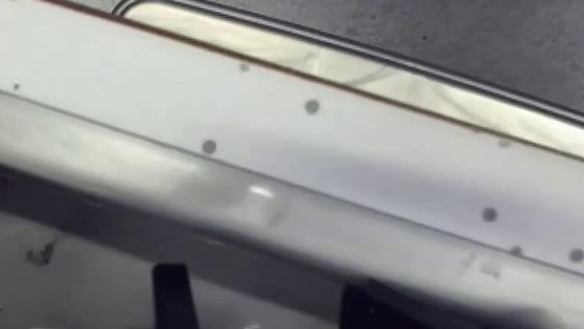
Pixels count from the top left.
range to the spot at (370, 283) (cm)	16
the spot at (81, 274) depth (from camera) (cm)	19
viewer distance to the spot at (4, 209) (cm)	19
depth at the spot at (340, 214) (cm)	16
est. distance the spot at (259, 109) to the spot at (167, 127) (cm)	2
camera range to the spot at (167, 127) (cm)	17
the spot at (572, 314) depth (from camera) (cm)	16
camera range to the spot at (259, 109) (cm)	17
